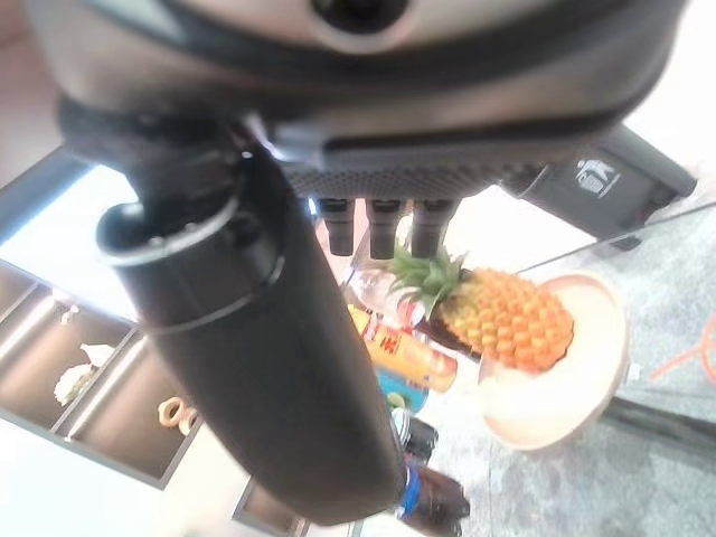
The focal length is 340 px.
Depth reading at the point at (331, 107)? 2.0 in
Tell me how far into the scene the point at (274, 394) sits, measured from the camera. 2.7 in
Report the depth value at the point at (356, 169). 2.4 in
